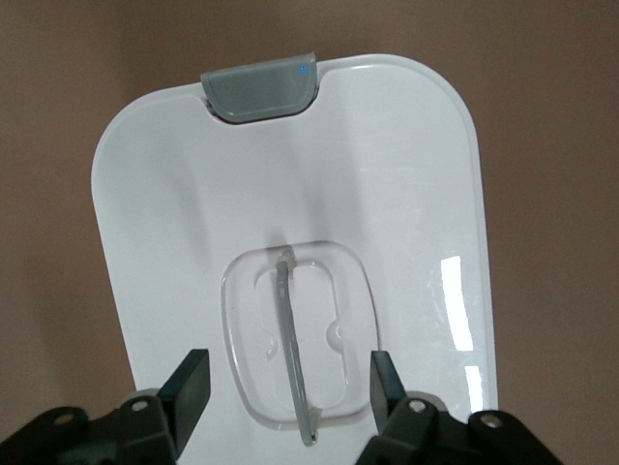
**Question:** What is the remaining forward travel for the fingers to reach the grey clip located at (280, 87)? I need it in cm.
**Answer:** 5.2

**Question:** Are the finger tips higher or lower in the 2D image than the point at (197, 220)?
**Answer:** lower

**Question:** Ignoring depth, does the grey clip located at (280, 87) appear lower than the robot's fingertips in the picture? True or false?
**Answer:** false

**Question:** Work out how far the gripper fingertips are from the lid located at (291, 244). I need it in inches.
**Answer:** 3.3

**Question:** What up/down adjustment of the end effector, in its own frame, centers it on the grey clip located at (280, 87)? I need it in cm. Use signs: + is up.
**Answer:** 13.9

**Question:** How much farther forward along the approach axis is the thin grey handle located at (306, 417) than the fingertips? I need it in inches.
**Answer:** 3.0

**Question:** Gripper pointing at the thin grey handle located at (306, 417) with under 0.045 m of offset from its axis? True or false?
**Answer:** false

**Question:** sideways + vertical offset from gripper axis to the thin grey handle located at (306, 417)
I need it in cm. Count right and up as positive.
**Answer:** (0.6, -6.3)

